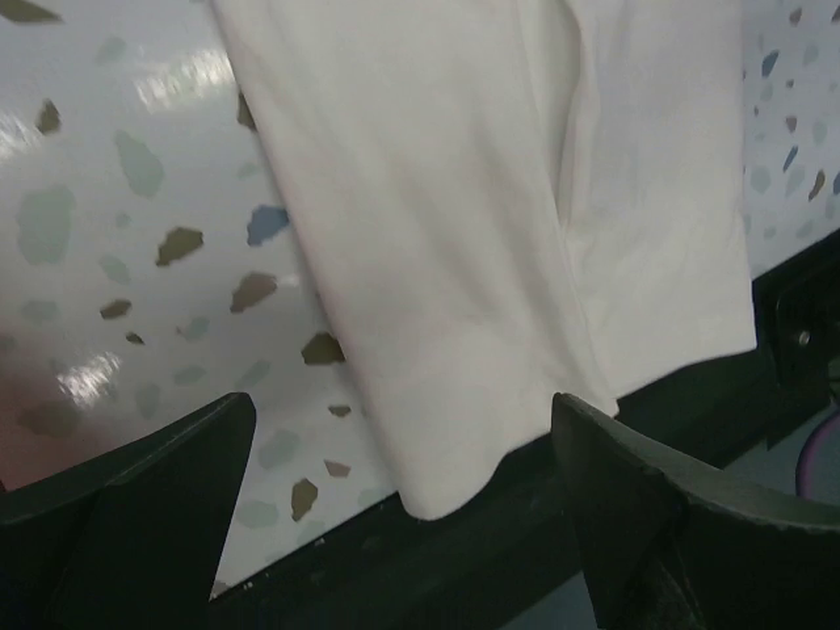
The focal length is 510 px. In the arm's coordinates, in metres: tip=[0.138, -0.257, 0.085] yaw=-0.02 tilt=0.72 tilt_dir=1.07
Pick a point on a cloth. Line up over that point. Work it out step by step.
Cloth: pixel (479, 230)
Spot straight below the gripper: (339, 340)
Gap right in the image ≈ 0.064 m
Gap up in the image ≈ 0.045 m
Image right, in the arm's axes = (cos(yaw), sin(yaw)) = (cos(-0.02), sin(-0.02)) = (1.000, -0.020)
Image up, in the arm's axes = (-sin(yaw), cos(yaw)) = (0.020, 1.000)
Move = gap right * image right + gap up * image up = 0.064 * (1.000, -0.020) + 0.045 * (0.020, 1.000) = (0.065, 0.044) m
Goal = tip + move = (0.138, -0.257) + (0.065, 0.044) = (0.203, -0.213) m
Length of the move = sqrt(0.065^2 + 0.044^2) = 0.078 m
Already lined up (within 0.02 m)? 0.078 >= 0.02, so no
